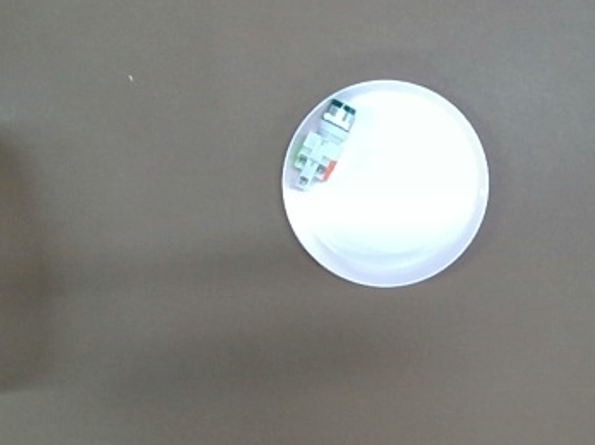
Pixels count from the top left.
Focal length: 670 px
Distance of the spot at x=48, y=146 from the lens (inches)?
It's about 25.8 inches away.

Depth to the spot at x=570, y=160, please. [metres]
0.575 metres from the camera.

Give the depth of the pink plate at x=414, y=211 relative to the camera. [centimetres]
Estimated at 59.8 centimetres.

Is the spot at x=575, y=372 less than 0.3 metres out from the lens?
Nope

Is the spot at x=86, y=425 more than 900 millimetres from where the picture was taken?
Nope

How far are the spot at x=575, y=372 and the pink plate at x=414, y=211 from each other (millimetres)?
I get 216 millimetres.

